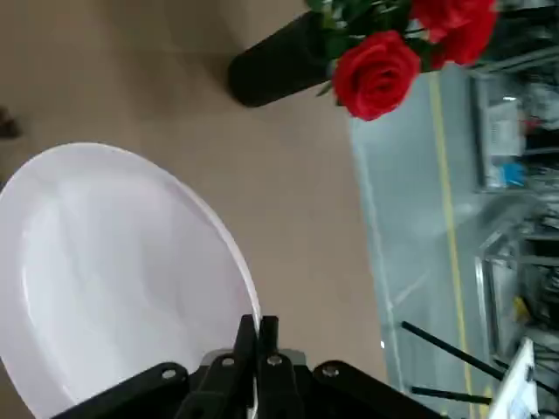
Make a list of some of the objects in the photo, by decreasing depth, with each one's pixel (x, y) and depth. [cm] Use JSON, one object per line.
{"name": "black vase", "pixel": [291, 60], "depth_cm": 47.5}
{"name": "red rose", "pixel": [464, 44], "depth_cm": 37.3}
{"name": "red rose", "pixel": [371, 78], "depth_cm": 36.0}

